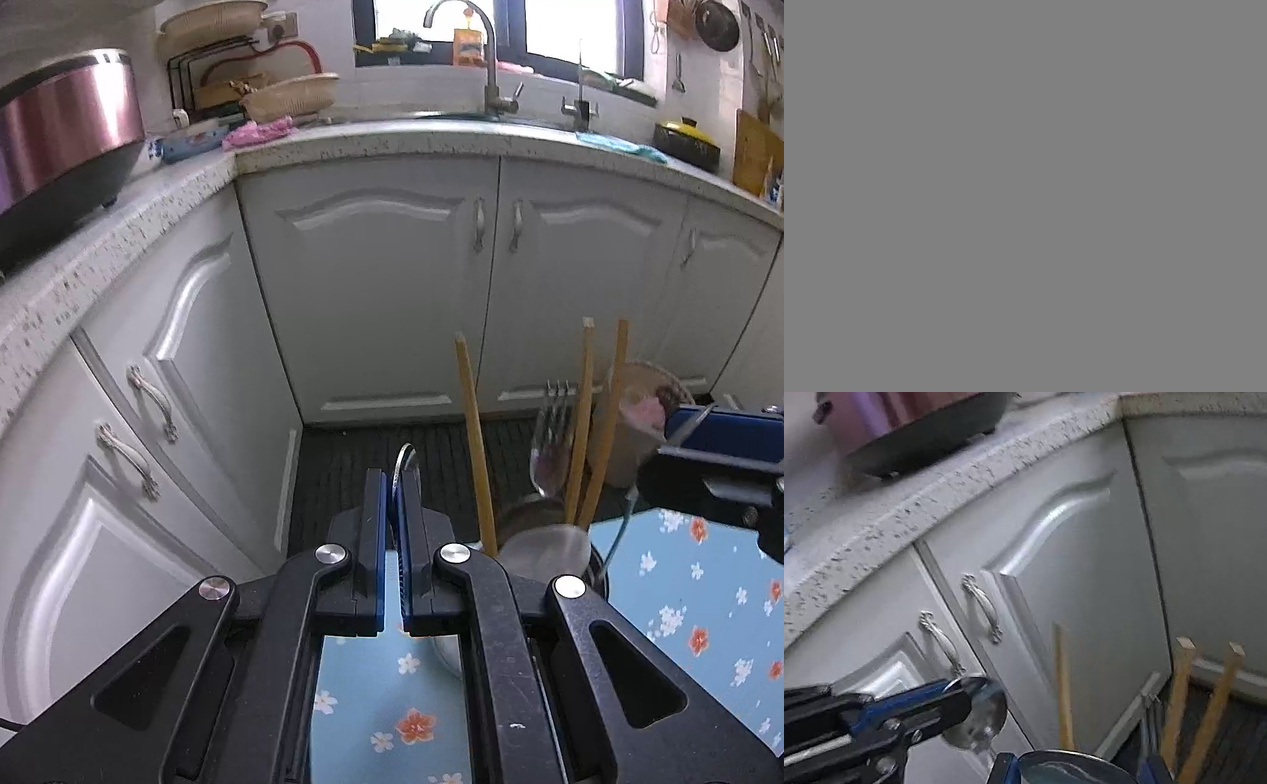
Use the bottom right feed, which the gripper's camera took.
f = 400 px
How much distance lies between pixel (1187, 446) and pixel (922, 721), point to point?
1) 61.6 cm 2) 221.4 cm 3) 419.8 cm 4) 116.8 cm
1
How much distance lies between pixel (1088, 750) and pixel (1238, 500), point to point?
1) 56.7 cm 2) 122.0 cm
1
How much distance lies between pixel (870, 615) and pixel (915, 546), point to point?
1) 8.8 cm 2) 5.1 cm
1
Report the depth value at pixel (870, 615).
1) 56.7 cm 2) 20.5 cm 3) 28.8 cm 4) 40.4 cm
4
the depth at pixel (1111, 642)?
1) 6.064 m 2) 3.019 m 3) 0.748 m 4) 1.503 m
3
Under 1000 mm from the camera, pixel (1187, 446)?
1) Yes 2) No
1
